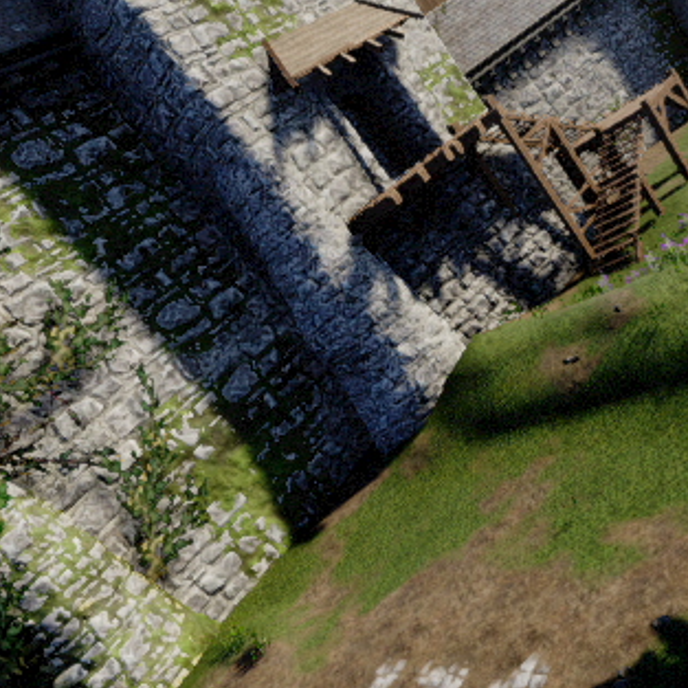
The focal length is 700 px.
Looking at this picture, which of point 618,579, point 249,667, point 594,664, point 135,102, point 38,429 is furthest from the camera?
point 135,102

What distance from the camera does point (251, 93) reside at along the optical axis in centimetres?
1915

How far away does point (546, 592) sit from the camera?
1080cm

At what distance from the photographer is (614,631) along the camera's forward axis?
892cm

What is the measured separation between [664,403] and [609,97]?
22178 mm

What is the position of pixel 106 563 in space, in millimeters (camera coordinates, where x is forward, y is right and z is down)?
(16489, -5123, 4924)

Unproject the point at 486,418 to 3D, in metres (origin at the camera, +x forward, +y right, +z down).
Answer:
(17.34, 3.66, 1.91)

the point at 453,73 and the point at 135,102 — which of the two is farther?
the point at 453,73

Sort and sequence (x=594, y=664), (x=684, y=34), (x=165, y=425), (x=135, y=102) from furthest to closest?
(x=684, y=34)
(x=135, y=102)
(x=165, y=425)
(x=594, y=664)

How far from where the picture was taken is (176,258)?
2013cm

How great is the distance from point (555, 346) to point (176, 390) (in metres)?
9.76

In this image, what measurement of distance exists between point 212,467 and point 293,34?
1208 cm

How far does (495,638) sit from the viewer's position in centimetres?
1062

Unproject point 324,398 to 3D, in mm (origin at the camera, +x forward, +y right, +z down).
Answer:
(21339, -463, 1685)

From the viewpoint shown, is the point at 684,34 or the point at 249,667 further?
the point at 684,34

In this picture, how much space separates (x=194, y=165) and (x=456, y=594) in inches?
527

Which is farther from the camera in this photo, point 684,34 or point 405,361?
point 684,34

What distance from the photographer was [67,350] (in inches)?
693

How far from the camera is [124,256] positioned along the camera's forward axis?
63.6 feet

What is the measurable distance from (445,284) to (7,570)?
13235mm

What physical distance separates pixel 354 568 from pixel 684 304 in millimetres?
9633

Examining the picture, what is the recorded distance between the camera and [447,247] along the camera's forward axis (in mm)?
22063

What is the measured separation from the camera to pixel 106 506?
17.4 m
